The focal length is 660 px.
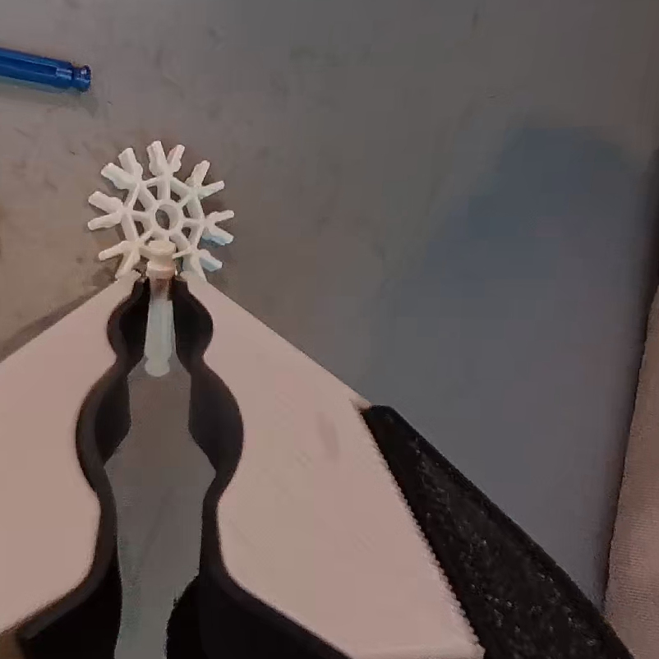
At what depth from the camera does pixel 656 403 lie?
26.7 cm

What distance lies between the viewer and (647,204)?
29.3 cm

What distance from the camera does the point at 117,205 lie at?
154 mm

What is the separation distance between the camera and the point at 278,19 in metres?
0.19

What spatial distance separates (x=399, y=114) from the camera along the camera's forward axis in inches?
8.60

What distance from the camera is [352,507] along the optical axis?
8.3cm

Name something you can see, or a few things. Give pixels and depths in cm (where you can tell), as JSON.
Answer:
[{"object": "loose white snowflake connector", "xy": [161, 214], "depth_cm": 16.7}, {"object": "short white rod", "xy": [158, 325]}]

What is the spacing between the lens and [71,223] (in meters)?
0.15

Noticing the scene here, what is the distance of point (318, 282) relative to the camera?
197 mm
